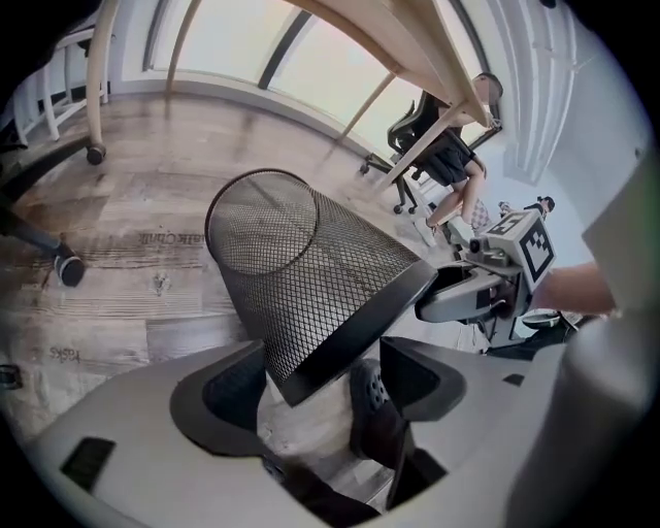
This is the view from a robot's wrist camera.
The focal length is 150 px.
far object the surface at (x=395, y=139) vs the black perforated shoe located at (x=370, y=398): surface at (x=395, y=139)
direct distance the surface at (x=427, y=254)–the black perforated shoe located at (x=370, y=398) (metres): 1.148
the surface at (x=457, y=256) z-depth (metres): 1.973
